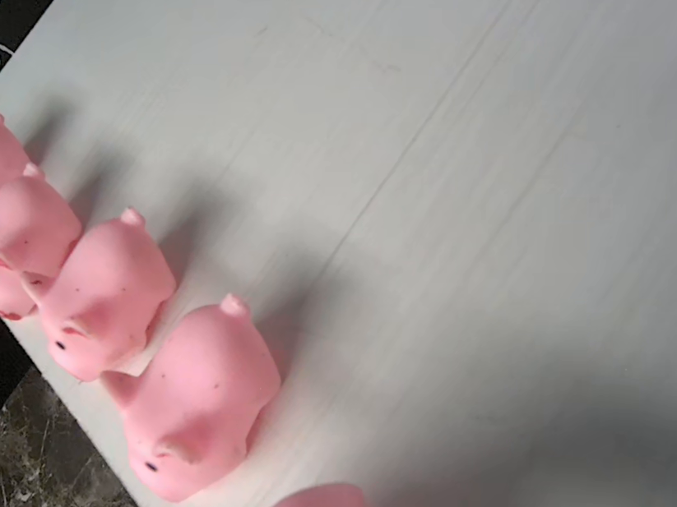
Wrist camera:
Operator: please estimate depth for the point at column 296, row 85
Answer in cm. Reply in plain English.
Robot: The estimated depth of the point at column 296, row 85 from the camera is 19.0 cm.
Operator: Tell me the distance between the point at column 579, row 444 and the point at column 261, row 481. Answer in cm. Reply in plain English.
Robot: Straight-line distance, the point at column 579, row 444 to the point at column 261, row 481: 7.2 cm.
Operator: Kindly provide the distance between the point at column 90, row 345 and the point at column 552, row 12. Answer in cm. Reply in plain English.
Robot: The distance separating the point at column 90, row 345 and the point at column 552, row 12 is roughly 15.3 cm.
Operator: Depth to the point at column 552, row 12, please. Answer in cm. Reply in plain English.
Robot: Relative to the camera, the point at column 552, row 12 sits at a depth of 16.2 cm.
Operator: I wonder if the point at column 261, row 481 is further away from the camera than the point at column 579, row 444. (Y/N)
Robot: Y.
Operator: Which is closest to the camera between the point at column 461, row 142 and the point at column 252, row 404? Reply in plain English.
Robot: Depth-wise, of the point at column 461, row 142 and the point at column 252, row 404, the nearer is the point at column 252, row 404.
Operator: what is distance of the point at column 90, row 345 to the camera
Answer in cm. Reply in plain English.
Robot: The camera sees the point at column 90, row 345 at a depth of 15.0 cm.
